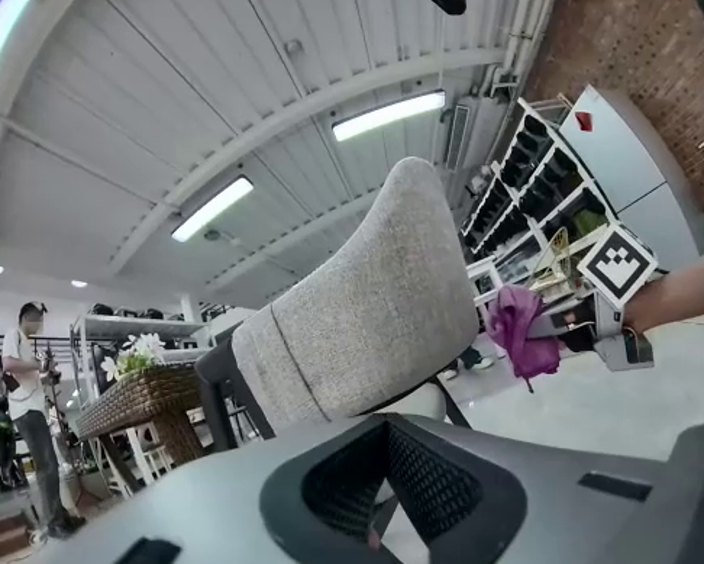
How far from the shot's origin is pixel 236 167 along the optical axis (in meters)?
2.295

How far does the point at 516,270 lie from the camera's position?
275.3 cm

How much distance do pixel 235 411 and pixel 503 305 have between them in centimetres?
317.7

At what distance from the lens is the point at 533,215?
76.53 inches

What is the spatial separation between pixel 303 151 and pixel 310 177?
1.506 ft

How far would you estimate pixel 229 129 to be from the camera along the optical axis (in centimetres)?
186.6

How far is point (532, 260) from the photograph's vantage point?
2.341 meters

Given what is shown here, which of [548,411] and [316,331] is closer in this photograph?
[316,331]

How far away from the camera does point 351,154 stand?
2.767 metres

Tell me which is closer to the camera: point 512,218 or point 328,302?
point 328,302

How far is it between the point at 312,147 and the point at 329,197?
1023mm

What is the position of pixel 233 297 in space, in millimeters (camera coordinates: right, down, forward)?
(-2806, 337, 4943)

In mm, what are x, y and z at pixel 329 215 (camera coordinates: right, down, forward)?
(-398, -1158, 3765)

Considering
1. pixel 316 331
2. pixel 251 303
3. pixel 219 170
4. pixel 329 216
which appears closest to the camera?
pixel 316 331

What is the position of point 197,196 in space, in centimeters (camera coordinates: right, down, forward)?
(-189.0, -106.3, 237.3)

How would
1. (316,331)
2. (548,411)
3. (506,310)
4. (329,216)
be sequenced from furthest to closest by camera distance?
1. (329,216)
2. (548,411)
3. (506,310)
4. (316,331)

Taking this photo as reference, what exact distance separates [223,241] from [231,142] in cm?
177.0

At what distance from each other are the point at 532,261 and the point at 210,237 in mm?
4199

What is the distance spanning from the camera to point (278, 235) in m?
3.849

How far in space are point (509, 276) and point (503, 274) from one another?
5.98 inches

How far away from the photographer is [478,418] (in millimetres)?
880

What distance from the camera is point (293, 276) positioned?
17.589ft

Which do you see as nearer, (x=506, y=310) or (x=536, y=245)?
(x=506, y=310)
